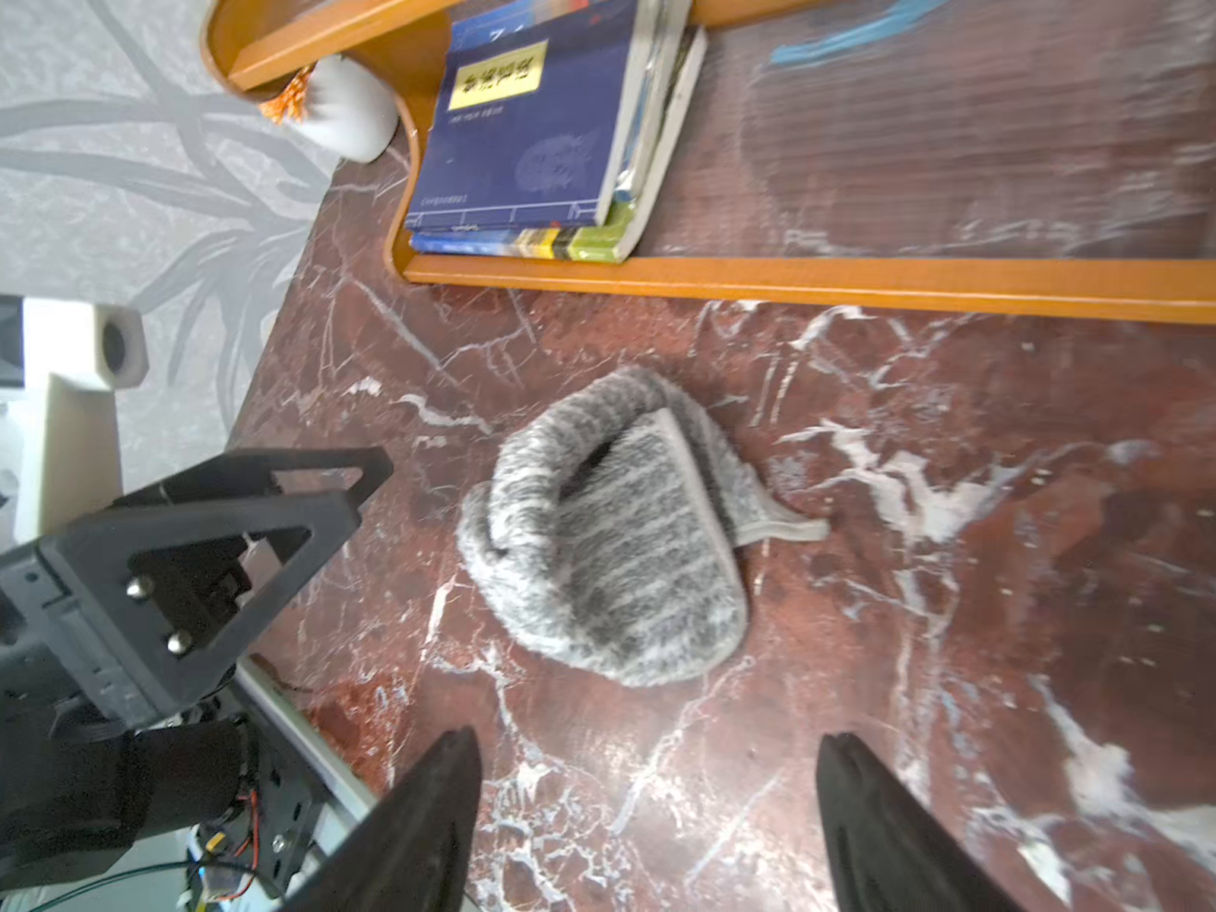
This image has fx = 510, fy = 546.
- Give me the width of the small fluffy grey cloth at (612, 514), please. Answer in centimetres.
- ~13.4 cm
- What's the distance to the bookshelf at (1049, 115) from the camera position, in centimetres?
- ~22.7 cm
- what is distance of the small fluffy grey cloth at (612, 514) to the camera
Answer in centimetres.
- ~22.6 cm
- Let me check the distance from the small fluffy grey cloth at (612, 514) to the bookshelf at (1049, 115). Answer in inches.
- ~10.0 in
